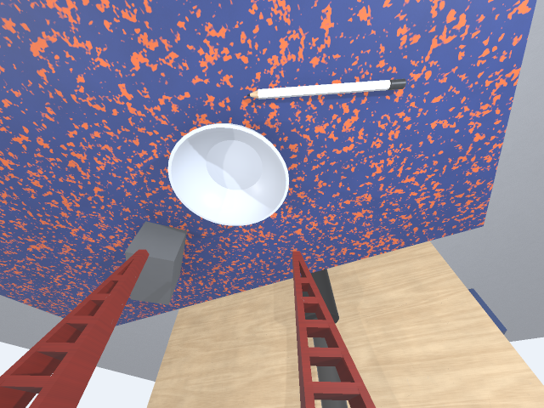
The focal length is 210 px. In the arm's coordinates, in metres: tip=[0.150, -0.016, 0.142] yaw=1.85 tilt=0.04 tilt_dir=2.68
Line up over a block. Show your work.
Block: at (158, 262)
Spot straight below the gripper: (239, 163)
Offset right in the image ≈ -0.114 m
Offset up in the image ≈ -0.116 m
Image right, in the arm's axes = (cos(yaw), sin(yaw)) = (cos(1.85), sin(1.85)) = (-0.276, 0.961)
Image up, in the arm's axes = (-sin(yaw), cos(yaw)) = (-0.961, -0.276)
Move = offset right × image right + offset up × image up = -0.114 × (-0.276, 0.961) + (-0.116) × (-0.961, -0.276) = (0.143, -0.078) m
Target = tip + move = (0.150, -0.016) + (0.143, -0.078) = (0.293, -0.094) m
Length of the move = √(0.143² + (-0.078)²) = 0.163 m
Lined up already (within 0.02 m)? 0.163 ≥ 0.02, so no
